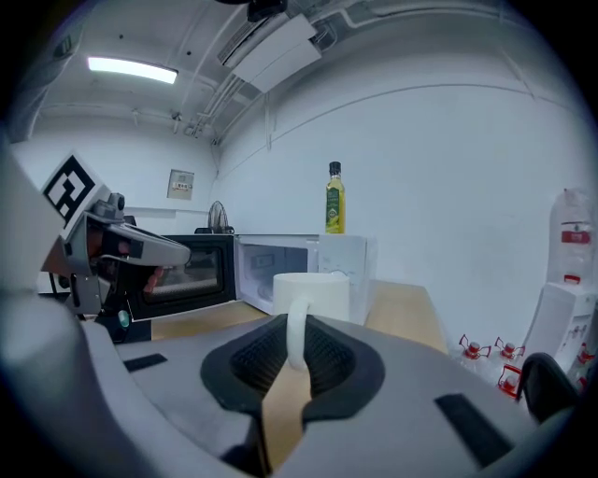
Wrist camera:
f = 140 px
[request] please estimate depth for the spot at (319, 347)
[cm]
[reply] Estimated at 8.1 centimeters.
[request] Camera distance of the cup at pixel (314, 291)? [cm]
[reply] 11.6 centimeters or so.
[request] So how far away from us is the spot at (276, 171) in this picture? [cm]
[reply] The depth is 137.0 centimeters.
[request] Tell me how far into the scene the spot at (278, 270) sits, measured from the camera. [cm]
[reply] Around 65.5 centimeters.
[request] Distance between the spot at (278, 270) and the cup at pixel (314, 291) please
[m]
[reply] That's roughly 0.557 meters.
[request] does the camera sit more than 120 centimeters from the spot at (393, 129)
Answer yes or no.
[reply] no
